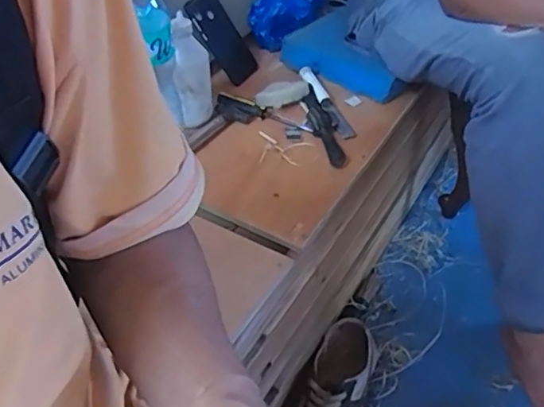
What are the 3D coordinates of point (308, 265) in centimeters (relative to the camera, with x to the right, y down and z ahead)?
(4.7, 8.0, 72.2)

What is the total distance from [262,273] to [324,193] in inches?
5.87

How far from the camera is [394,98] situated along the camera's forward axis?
2.902 feet

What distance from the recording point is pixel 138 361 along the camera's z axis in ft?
1.07

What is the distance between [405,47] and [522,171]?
0.24 metres

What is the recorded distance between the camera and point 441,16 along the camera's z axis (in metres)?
0.73

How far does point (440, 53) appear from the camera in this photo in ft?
2.39

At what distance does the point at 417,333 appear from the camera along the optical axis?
89.0cm

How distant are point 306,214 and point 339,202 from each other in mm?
57

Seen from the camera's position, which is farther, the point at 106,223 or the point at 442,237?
the point at 442,237

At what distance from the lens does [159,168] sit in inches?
13.60

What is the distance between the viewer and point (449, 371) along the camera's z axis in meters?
0.86

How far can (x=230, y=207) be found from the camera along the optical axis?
28.79 inches

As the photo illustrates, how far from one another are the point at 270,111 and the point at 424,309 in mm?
418

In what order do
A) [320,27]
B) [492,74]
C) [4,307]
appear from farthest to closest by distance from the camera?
[320,27] > [492,74] > [4,307]

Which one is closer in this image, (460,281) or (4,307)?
(4,307)

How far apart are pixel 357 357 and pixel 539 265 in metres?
0.31

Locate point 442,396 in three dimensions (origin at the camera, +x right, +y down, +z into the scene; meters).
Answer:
(0.256, 0.289, 0.835)

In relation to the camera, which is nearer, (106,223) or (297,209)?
(106,223)

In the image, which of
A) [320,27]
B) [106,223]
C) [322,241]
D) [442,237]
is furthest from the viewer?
[442,237]

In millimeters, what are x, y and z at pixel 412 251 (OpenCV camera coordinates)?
(270, 93, 1072)

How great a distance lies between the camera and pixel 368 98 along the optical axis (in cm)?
89.6

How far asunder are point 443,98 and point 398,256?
12.13 inches
